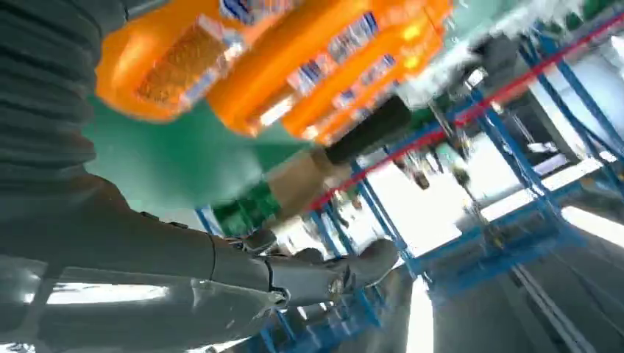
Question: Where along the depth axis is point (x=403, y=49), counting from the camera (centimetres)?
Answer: Roughly 42.5cm.

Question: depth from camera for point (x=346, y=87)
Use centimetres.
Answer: Somewhere near 46.0cm.

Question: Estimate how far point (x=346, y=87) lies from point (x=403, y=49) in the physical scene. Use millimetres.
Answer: They're about 91mm apart.

